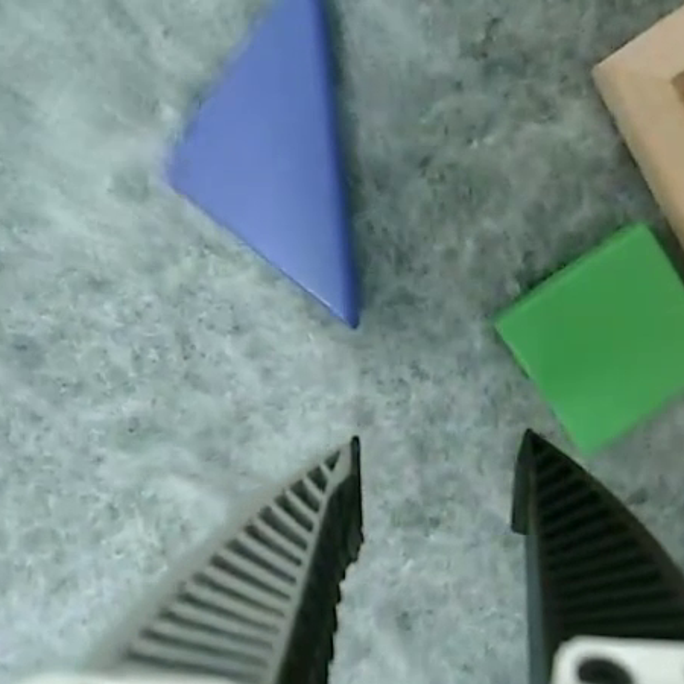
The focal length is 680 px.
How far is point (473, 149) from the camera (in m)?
0.139
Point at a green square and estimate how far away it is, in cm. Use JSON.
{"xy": [610, 336], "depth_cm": 14.0}
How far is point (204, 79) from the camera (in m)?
0.135
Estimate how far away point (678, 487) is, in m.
0.161
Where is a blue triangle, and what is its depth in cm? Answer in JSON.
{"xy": [277, 152], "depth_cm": 13.0}
